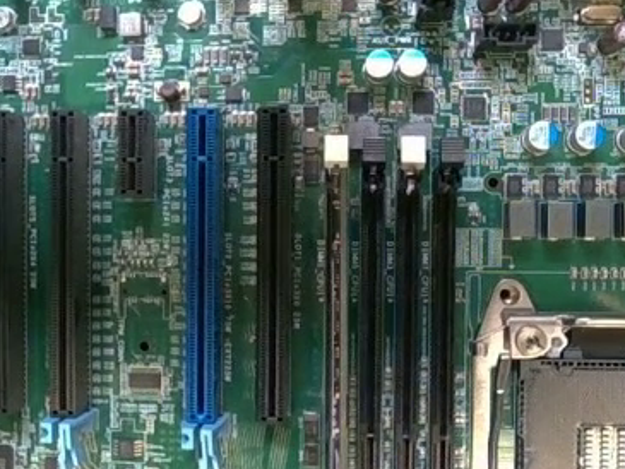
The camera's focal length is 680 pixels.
Q: The ram at pixel (339,336) from the socket at pixel (608,456), distance? Give it in millimetres. Reply in plain English.
A: I get 84 millimetres.
Q: From this vantage point, how far off is the ram at pixel (339,336)? Give it in millimetres. Reply in plain English.
A: It's roughly 196 millimetres from the lens.
Q: How far back from the lens is the socket at pixel (608,456)? Give it in millimetres. Reply in plain English.
A: 193 millimetres, roughly.
Q: What distance is the surface at (213,40) from the camera at? Give it in millimetres. Reply in plain English.
A: Roughly 202 millimetres from the viewpoint.
Q: Please report the distance between the lens and the surface at (178,300). Give it in millimetres. Reply in plain English.
A: It's about 202 millimetres away.
Q: Depth reading at the surface at (509,425)? Give it in millimetres. Reply in plain English.
A: Roughly 195 millimetres from the viewpoint.
Q: Let me know the depth of the surface at (254,184). Give it in millimetres. Reply in plain English.
A: Around 201 millimetres.
Q: Let me know the depth of the surface at (406,81). Give it in millimetres. Reply in plain English.
A: 197 millimetres.
